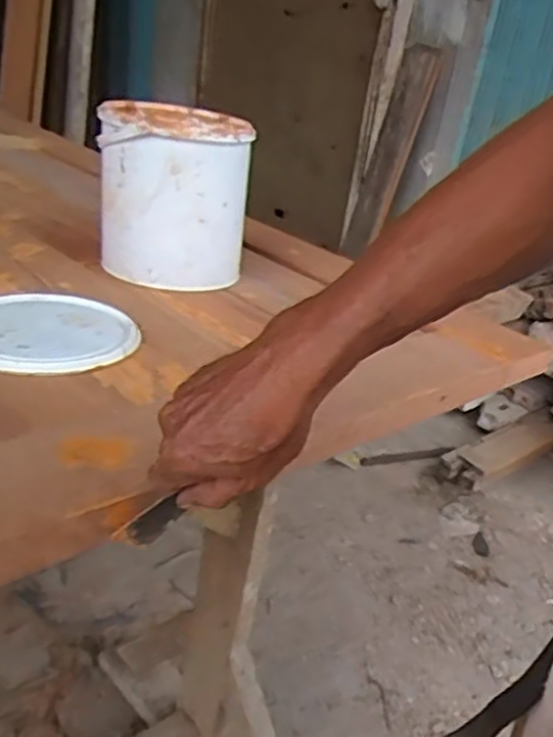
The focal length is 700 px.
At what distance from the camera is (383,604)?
1.589 meters

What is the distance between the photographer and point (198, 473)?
41.6 centimetres

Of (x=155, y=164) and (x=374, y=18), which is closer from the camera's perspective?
(x=155, y=164)

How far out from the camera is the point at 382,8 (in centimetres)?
212.7

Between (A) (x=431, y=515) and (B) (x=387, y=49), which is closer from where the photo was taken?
(A) (x=431, y=515)

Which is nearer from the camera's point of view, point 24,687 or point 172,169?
point 172,169

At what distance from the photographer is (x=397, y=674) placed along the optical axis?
140.8 cm

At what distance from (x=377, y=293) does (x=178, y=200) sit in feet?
1.603

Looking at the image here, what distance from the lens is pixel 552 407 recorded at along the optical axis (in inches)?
88.87

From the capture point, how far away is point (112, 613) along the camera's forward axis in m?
1.455

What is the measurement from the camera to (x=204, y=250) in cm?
87.6

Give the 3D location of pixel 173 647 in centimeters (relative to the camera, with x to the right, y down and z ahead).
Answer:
(-17.7, 48.1, 117.8)

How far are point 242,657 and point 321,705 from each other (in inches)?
14.67

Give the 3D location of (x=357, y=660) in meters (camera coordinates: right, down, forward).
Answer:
(0.171, 0.622, 1.424)

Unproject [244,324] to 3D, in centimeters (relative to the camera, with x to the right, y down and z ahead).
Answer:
(-3.4, -4.8, 80.3)

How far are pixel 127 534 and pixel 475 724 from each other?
279mm

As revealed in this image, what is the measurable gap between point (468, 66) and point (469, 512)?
126.2 centimetres

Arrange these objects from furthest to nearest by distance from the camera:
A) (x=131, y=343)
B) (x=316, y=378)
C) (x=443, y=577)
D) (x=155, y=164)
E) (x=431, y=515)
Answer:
1. (x=431, y=515)
2. (x=443, y=577)
3. (x=155, y=164)
4. (x=131, y=343)
5. (x=316, y=378)

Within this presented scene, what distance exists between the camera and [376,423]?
643 mm

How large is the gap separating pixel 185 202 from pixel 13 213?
381 millimetres

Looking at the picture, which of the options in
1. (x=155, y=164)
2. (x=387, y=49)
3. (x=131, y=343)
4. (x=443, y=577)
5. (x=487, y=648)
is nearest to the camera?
(x=131, y=343)

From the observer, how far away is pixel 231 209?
0.866 m

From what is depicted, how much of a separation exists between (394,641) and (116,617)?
0.601 m
